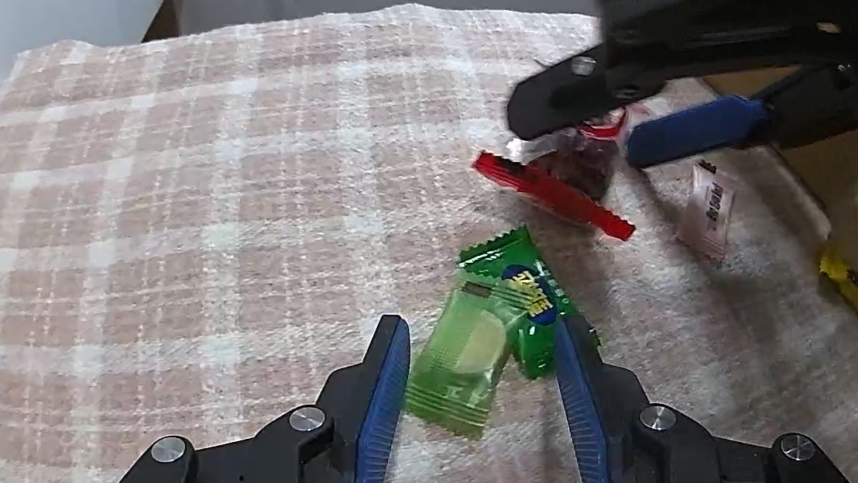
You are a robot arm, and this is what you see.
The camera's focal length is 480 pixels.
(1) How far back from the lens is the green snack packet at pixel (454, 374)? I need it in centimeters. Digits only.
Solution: 11.8
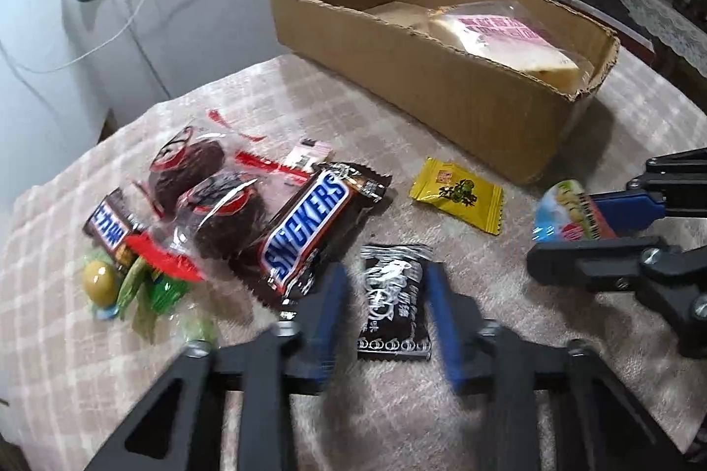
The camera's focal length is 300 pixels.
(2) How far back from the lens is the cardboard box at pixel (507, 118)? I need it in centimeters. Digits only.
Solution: 12.4
